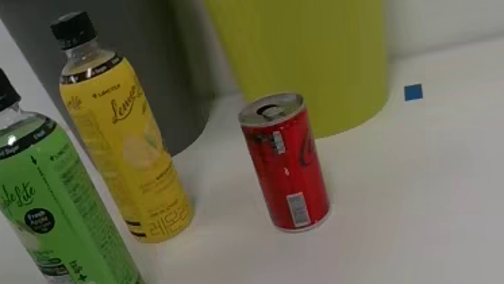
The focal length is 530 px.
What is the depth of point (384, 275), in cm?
37.6
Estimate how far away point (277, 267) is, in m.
0.418
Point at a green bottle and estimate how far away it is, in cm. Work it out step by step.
Position in the image: (57, 222)
Edge pixels: (11, 223), (91, 180)
Size in pixels = √((91 - 11)² + (223 - 180)²) = 91 px
Physical size ≈ 5.9 cm
Depth = focal length · physical size / size in pixels = 530 · 5.9 / 91 = 34.4 cm
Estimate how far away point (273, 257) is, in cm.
42.8
